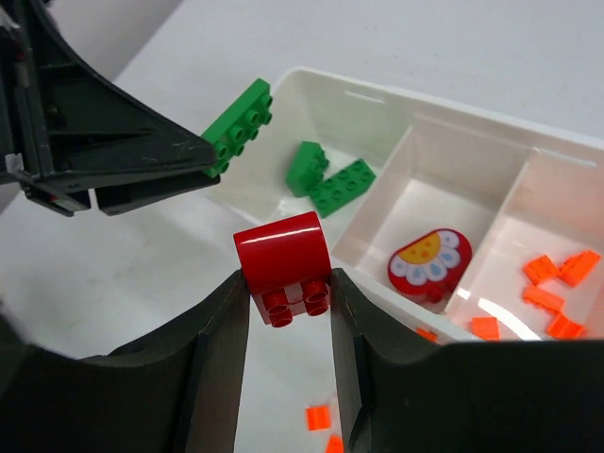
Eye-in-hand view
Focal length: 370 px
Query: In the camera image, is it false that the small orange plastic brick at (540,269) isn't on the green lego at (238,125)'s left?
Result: No
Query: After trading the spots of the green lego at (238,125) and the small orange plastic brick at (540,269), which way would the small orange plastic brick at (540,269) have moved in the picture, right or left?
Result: Left
